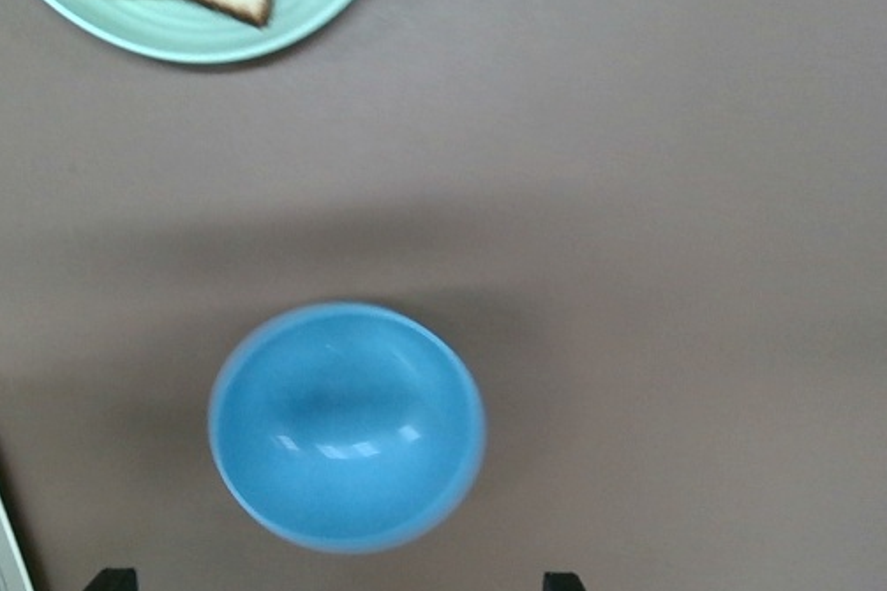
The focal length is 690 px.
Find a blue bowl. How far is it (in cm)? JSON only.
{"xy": [348, 427], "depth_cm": 38.3}
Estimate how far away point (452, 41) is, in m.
0.338
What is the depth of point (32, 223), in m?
0.354
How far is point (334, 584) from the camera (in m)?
0.433
